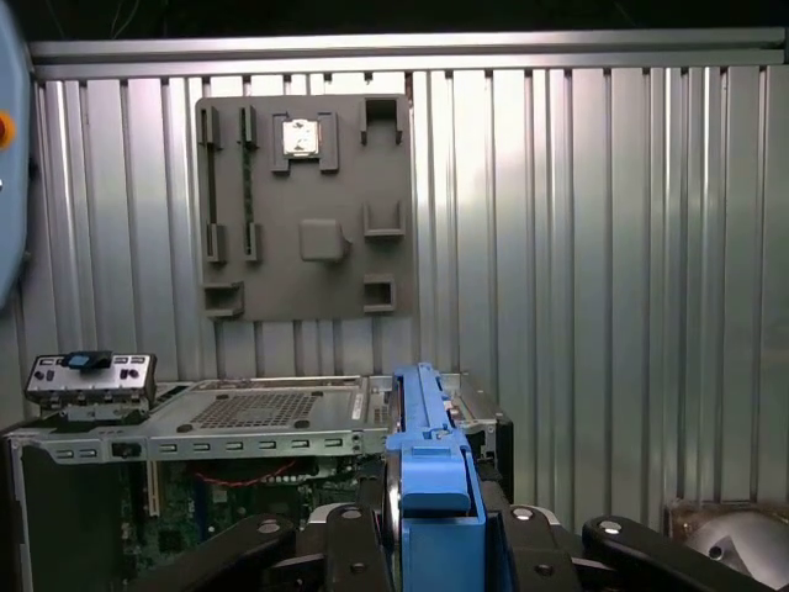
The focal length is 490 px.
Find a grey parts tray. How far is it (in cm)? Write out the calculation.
Position in the image: (305, 175)
Endpoints: (302, 96), (309, 318)
Size in pixels = √((309 − 302)² + (318 − 96)²) = 222 px
True size ≈ 21.5 cm
Depth = focal length × true size ÷ size in pixels = 490 × 21.5 ÷ 222 = 47.5 cm
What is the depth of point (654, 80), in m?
0.485
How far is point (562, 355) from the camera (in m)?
0.500
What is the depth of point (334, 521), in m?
0.108
